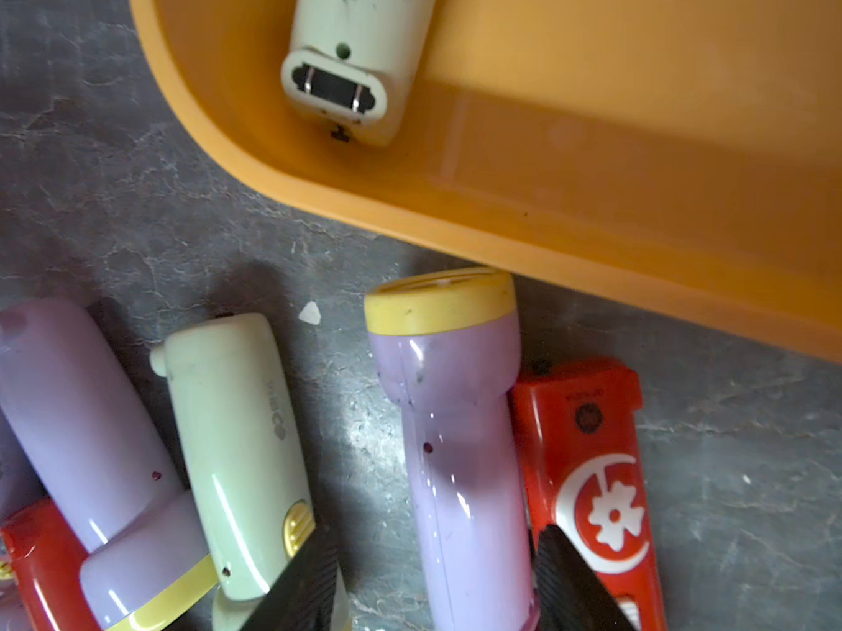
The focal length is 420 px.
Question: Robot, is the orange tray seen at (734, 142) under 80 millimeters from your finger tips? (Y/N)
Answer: N

